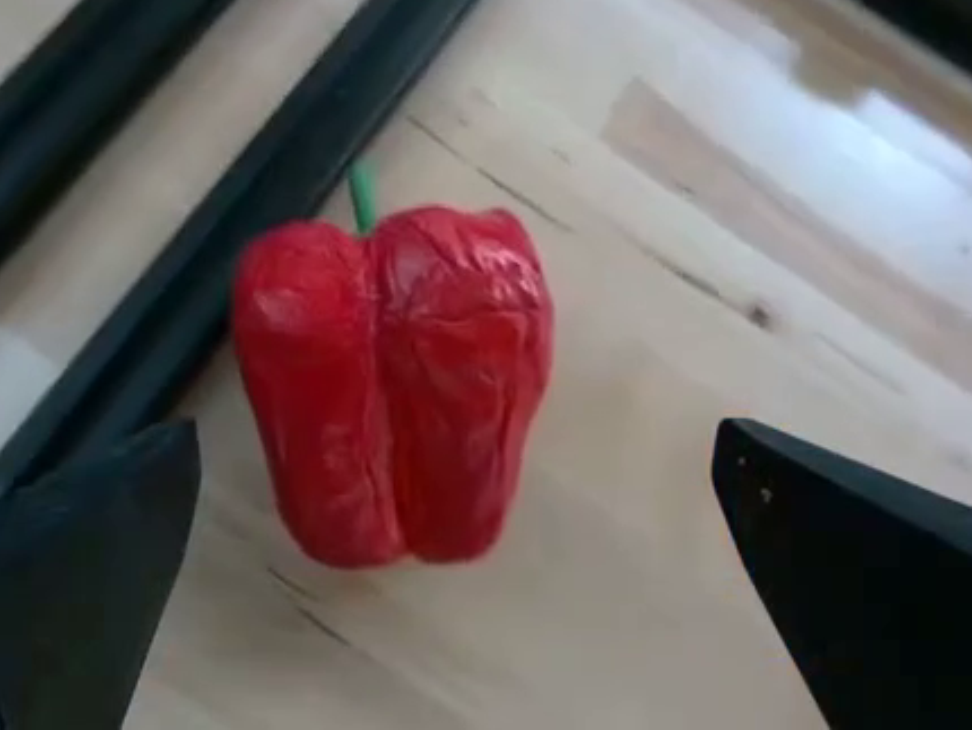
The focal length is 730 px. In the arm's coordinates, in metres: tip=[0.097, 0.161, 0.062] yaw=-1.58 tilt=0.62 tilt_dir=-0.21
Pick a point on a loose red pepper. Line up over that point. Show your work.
Loose red pepper: pixel (396, 378)
Where the gripper would land: (429, 471)
Offset right in the image ≈ -0.007 m
Offset up in the image ≈ 0.016 m
Image right, in the arm's axes = (cos(yaw), sin(yaw)) = (cos(-1.58), sin(-1.58)) = (-0.009, -1.000)
Image up, in the arm's axes = (-sin(yaw), cos(yaw)) = (1.000, -0.009)
Move = offset right × image right + offset up × image up = -0.007 × (-0.009, -1.000) + 0.016 × (1.000, -0.009) = (0.016, 0.007) m
New position = tip + move = (0.097, 0.161) + (0.016, 0.007) = (0.113, 0.168) m
Length of the move = √(0.016² + 0.007²) = 0.017 m
Lined up to begin with (within 0.02 m)? 0.017 < 0.02, so yes
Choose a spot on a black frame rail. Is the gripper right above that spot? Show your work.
Black frame rail: pixel (276, 181)
Where the gripper would land: (429, 471)
Offset right in the image ≈ -0.033 m
Offset up in the image ≈ 0.073 m
Image right, in the arm's axes = (cos(yaw), sin(yaw)) = (cos(-1.58), sin(-1.58)) = (-0.009, -1.000)
Image up, in the arm's axes = (-sin(yaw), cos(yaw)) = (1.000, -0.009)
Move = offset right × image right + offset up × image up = -0.033 × (-0.009, -1.000) + 0.073 × (1.000, -0.009) = (0.073, 0.032) m
New position = tip + move = (0.097, 0.161) + (0.073, 0.032) = (0.170, 0.193) m
Length of the move = √(0.073² + 0.032²) = 0.080 m
Lined up (within 0.02 m)? 0.080 ≥ 0.02, so no
